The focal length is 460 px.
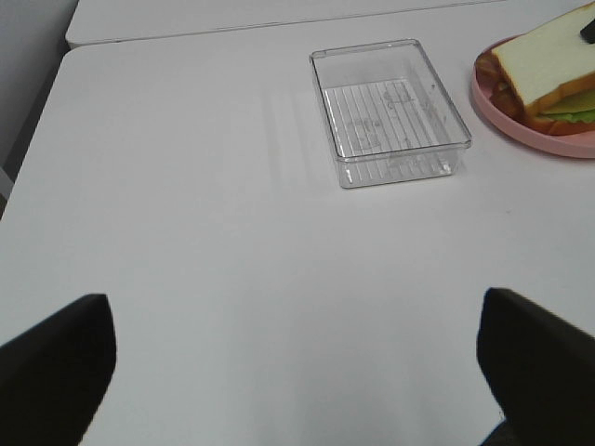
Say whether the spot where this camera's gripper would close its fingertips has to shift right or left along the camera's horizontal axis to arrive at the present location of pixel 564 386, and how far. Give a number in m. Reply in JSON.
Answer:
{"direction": "right", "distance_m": 0.051}

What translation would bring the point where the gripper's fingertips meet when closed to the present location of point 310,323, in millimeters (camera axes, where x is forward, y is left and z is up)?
(259, -12, -69)

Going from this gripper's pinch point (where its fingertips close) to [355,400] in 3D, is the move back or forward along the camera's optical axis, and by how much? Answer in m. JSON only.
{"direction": "forward", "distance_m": 0.218}

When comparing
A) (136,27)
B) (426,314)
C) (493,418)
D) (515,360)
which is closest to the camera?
(515,360)

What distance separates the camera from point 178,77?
61.5 centimetres

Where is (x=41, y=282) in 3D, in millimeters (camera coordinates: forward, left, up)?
(419, 230, -72)

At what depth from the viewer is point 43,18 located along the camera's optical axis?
69.2 cm

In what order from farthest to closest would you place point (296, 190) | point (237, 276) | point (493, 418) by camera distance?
point (296, 190), point (237, 276), point (493, 418)

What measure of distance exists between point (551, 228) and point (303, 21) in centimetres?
45.4

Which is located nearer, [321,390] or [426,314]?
[321,390]

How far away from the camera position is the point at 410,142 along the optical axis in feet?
1.683

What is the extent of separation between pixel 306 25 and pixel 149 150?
1.041ft

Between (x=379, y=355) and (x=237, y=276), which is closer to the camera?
(x=379, y=355)

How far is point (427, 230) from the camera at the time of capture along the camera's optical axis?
435 millimetres

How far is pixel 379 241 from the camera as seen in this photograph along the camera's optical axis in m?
0.430

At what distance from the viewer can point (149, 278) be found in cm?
41.6

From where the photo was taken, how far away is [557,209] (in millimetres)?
444

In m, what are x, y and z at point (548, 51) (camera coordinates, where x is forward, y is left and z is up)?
(0.514, -0.280, 0.168)

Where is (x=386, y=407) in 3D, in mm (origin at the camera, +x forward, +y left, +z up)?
(335, -66, -149)

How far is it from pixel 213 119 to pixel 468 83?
0.319 metres

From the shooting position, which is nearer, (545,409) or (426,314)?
(545,409)

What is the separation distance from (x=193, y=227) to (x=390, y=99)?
0.287 metres

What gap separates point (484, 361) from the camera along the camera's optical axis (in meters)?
0.119

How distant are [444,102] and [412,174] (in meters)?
0.084

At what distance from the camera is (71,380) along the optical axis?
0.099 meters

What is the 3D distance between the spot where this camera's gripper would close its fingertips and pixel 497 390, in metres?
0.052
